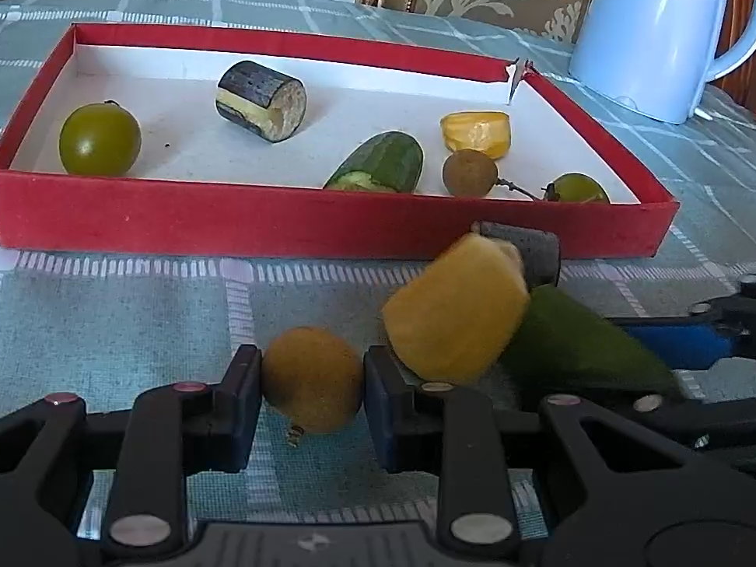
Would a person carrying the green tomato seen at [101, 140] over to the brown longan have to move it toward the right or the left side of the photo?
right
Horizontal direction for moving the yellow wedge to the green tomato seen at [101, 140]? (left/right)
left
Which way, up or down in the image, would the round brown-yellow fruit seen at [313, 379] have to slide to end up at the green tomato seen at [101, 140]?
up
